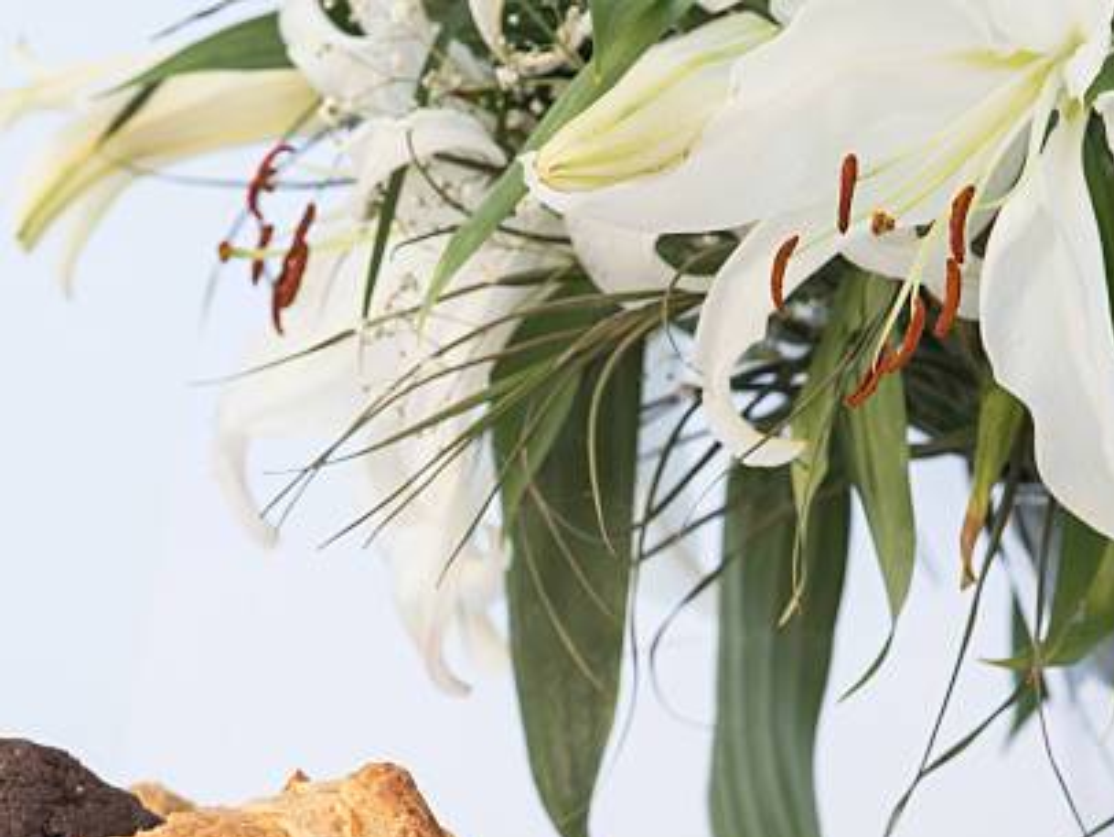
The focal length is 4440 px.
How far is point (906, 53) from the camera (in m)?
0.958
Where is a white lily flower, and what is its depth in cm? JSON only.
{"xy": [399, 374], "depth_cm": 110.5}
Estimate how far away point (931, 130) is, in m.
0.973
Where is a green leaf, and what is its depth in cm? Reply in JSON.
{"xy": [572, 574], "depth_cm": 116.1}
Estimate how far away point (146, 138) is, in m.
1.187
